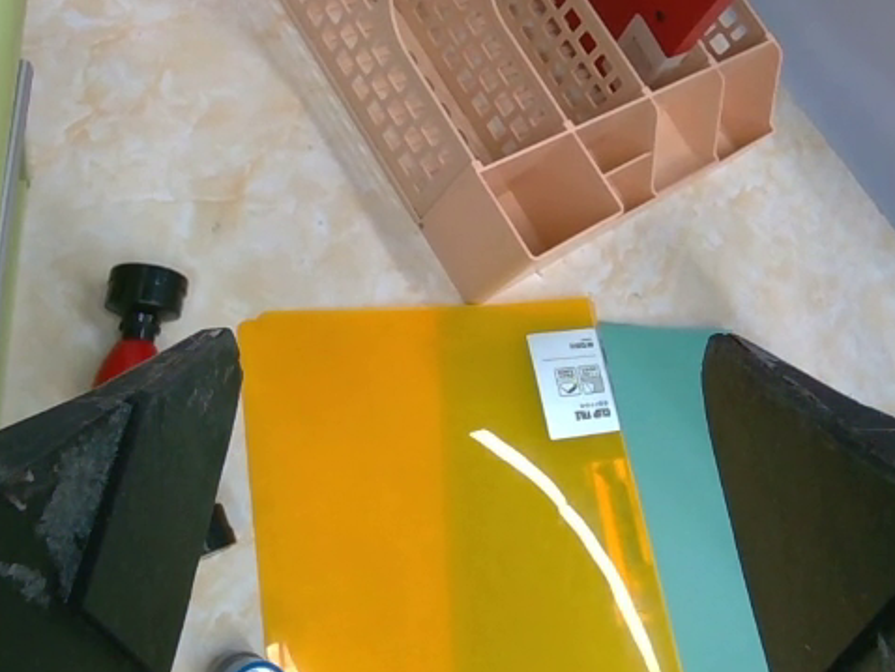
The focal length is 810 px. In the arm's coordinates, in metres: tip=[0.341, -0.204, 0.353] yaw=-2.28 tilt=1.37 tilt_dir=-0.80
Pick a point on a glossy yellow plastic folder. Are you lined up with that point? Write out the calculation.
Glossy yellow plastic folder: at (459, 583)
Spot straight below the gripper: (220, 560)
Offset right in the image ≈ 0.137 m
Offset up in the image ≈ -0.005 m
Image right, in the arm's axes = (cos(yaw), sin(yaw)) = (cos(-2.28), sin(-2.28)) = (-0.651, -0.759)
Image up, in the arm's axes = (-sin(yaw), cos(yaw)) = (0.759, -0.651)
Move = offset right · image right + offset up · image up = 0.137 · (-0.651, -0.759) + (-0.005) · (0.759, -0.651) = (-0.093, -0.101) m
New position = tip + move = (0.341, -0.204) + (-0.093, -0.101) = (0.248, -0.305) m
Length of the move = √((-0.093)² + (-0.101)²) = 0.137 m
Lined up (within 0.02 m)? 0.137 ≥ 0.02, so no
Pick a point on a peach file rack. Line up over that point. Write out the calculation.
Peach file rack: at (536, 124)
Spot straight below the gripper: (220, 560)
Offset right in the image ≈ 0.160 m
Offset up in the image ≈ 0.277 m
Image right, in the arm's axes = (cos(yaw), sin(yaw)) = (cos(-2.28), sin(-2.28)) = (-0.651, -0.759)
Image up, in the arm's axes = (-sin(yaw), cos(yaw)) = (0.759, -0.651)
Move = offset right · image right + offset up · image up = 0.160 · (-0.651, -0.759) + 0.277 · (0.759, -0.651) = (0.106, -0.302) m
New position = tip + move = (0.341, -0.204) + (0.106, -0.302) = (0.447, -0.506) m
Length of the move = √(0.106² + (-0.302)²) = 0.320 m
Lined up already (within 0.02 m)? 0.320 ≥ 0.02, so no
